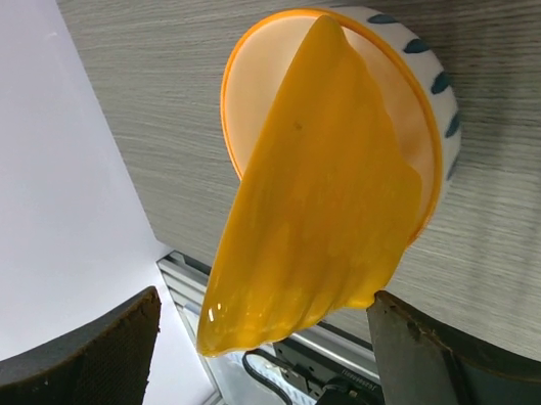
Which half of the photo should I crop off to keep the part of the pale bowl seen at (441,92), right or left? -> left
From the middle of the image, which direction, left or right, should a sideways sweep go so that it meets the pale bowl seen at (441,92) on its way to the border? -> right
